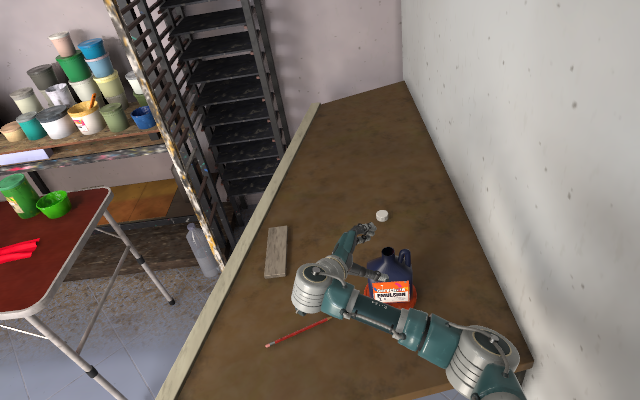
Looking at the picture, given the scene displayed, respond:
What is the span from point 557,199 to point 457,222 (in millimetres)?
527

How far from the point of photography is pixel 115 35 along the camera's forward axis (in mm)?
1942

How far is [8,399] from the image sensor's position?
69.32 inches

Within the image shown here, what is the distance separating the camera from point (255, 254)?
123.2cm

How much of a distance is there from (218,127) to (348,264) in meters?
1.46

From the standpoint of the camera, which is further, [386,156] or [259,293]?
[386,156]

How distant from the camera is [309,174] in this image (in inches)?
59.77

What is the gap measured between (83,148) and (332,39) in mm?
1259

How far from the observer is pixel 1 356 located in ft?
6.38

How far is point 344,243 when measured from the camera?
872 mm

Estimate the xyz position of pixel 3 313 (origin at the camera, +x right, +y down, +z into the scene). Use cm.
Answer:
(-89.7, 32.2, 118.0)

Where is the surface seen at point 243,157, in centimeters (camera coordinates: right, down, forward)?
(-37.3, -20.7, 202.7)

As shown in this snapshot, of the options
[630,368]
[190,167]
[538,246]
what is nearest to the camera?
[630,368]

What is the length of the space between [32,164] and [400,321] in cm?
186.8

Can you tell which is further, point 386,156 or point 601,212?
point 386,156

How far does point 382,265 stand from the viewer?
953mm

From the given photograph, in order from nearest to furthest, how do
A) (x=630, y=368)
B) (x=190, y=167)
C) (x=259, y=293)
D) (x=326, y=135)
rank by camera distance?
(x=630, y=368) → (x=259, y=293) → (x=326, y=135) → (x=190, y=167)

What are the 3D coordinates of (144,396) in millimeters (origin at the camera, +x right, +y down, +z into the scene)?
(-708, 793, 1680)

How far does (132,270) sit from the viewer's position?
2.23 meters

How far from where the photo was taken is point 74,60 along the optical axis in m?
1.86

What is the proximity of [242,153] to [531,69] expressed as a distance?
5.029ft

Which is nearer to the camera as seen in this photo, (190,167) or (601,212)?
(601,212)

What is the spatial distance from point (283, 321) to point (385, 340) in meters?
0.25
